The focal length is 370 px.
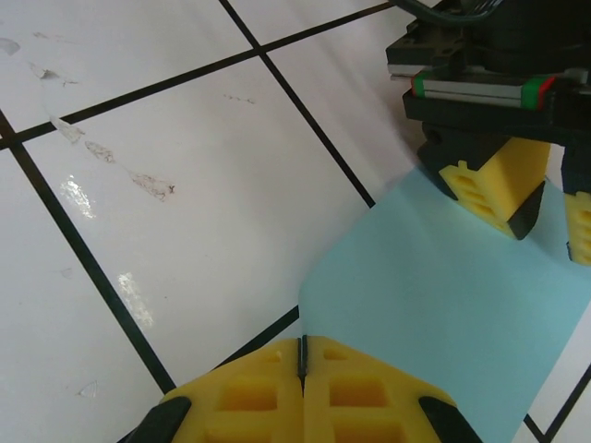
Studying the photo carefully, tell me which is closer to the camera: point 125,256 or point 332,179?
point 125,256

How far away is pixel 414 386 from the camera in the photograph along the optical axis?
6.6 centimetres

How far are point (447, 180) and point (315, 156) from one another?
0.056 meters

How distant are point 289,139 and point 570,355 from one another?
0.509 ft

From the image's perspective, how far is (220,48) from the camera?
0.504 feet

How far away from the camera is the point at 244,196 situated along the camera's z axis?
13.6 centimetres

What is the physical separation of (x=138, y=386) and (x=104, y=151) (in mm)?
78

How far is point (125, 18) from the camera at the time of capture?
144 millimetres

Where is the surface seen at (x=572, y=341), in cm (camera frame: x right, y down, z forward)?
(12.5, 5.2, 16.3)

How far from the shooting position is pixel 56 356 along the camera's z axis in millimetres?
103

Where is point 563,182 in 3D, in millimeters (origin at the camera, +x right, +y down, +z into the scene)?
(77, -12, 103)

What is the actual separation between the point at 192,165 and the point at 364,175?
7.1cm

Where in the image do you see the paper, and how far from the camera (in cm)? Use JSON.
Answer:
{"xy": [443, 295], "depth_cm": 14.7}

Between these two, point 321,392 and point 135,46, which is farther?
point 135,46

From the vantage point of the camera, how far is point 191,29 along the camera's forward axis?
0.499ft

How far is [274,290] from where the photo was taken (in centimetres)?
12.9

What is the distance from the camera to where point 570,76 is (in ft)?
0.287

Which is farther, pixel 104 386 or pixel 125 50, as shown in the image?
pixel 125 50
